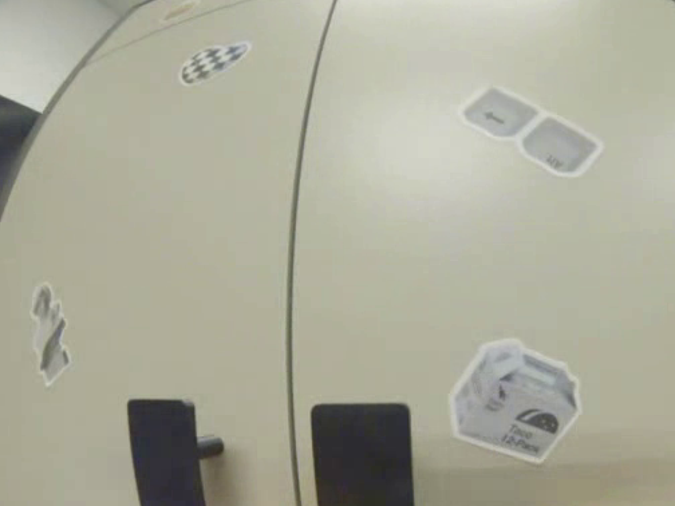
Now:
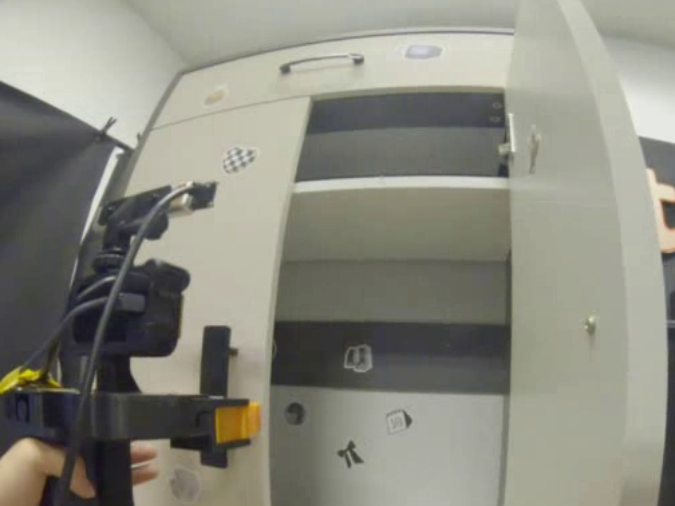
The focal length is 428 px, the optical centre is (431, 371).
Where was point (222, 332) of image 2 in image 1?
[196, 421]
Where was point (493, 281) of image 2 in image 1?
hidden
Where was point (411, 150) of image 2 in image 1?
hidden
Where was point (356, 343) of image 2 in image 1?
hidden
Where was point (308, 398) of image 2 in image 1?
hidden
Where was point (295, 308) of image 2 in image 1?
hidden
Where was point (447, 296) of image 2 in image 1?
hidden
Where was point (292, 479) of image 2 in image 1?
out of view
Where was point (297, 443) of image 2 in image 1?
out of view
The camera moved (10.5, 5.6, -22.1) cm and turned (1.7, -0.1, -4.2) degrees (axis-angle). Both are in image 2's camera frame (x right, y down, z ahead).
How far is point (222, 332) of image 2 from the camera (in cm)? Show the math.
Same point in image 1: (196, 421)
Lens distortion: too large to triangulate
Estimated depth ≈ 34.7 cm
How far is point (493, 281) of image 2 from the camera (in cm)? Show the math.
Same point in image 1: hidden, so can't triangulate
Estimated depth ≈ 64.1 cm
